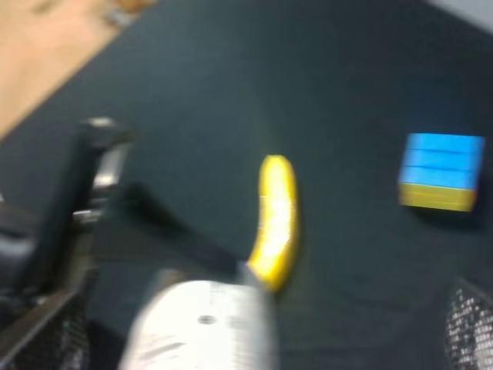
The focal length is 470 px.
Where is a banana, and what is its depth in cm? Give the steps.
Pixel: (271, 258)
Opposite edges: (259, 220), (298, 226)
Size in the image = √((298 - 259)² + (226 - 220)²) = 39 px
Actual size ≈ 4.1 cm
Depth = focal length × actual size / size in the image = 470 × 4.1 / 39 = 49.4 cm
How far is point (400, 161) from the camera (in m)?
0.487
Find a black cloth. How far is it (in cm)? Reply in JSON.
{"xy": [221, 84], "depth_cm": 59.0}
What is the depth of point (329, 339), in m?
0.437
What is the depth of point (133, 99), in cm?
61.8
